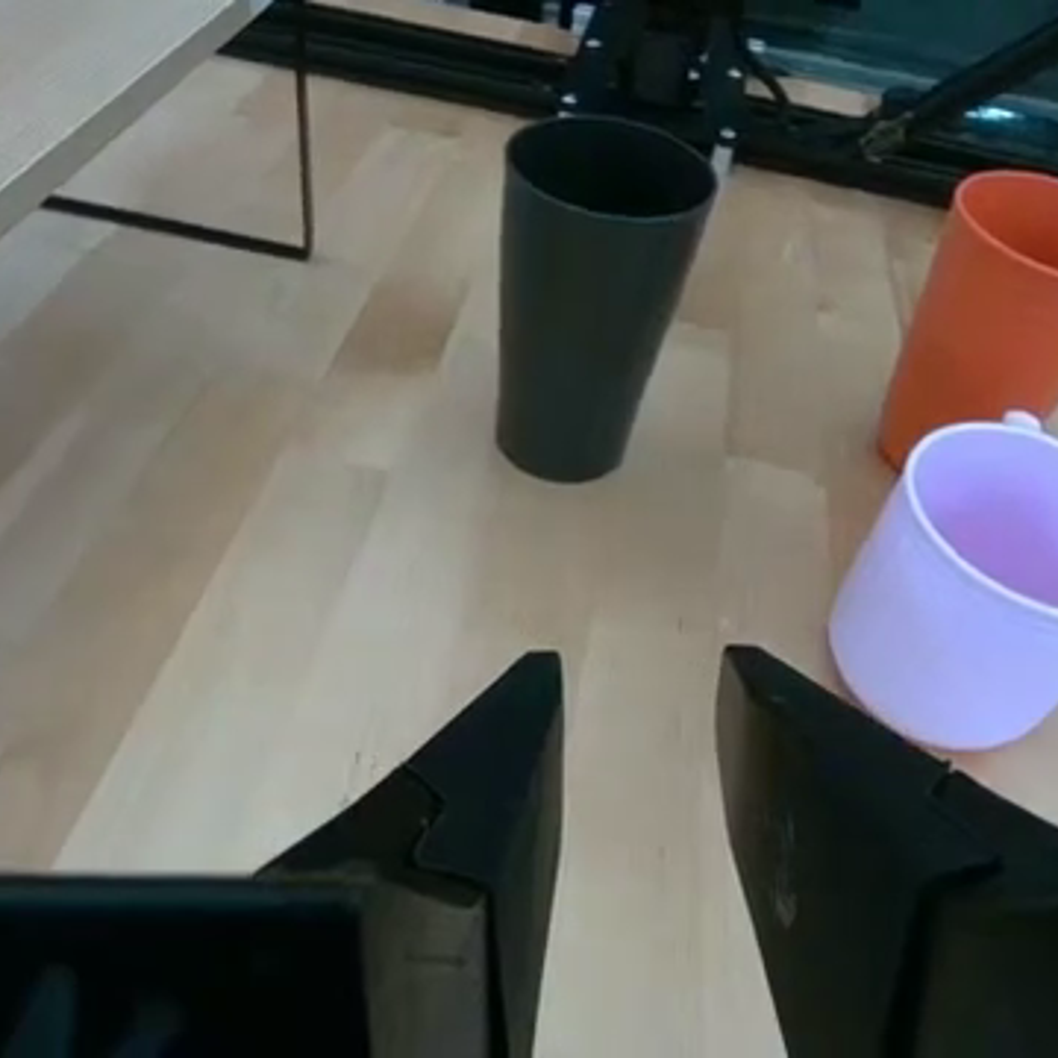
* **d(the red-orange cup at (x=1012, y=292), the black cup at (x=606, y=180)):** 16 cm
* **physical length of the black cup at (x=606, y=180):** 14 cm
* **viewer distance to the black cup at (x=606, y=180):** 37 cm
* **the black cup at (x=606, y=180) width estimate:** 7 cm
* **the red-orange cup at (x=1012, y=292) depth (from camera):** 36 cm
